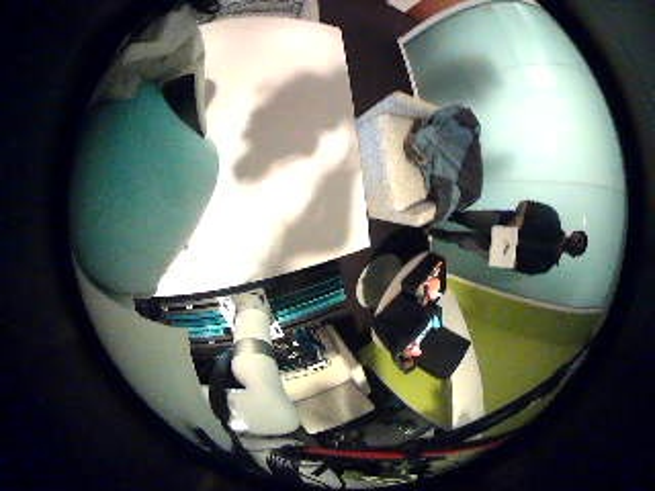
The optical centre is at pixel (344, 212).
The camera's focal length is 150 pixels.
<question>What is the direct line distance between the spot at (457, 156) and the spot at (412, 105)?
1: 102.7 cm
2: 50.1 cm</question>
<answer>2</answer>
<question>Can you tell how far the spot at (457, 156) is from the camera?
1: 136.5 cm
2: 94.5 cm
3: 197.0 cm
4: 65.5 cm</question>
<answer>2</answer>
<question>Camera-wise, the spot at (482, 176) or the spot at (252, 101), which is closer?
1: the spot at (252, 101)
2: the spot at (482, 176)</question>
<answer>1</answer>
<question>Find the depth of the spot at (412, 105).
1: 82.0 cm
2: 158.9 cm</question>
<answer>1</answer>
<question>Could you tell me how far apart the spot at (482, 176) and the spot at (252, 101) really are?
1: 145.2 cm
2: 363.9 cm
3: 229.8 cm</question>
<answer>1</answer>
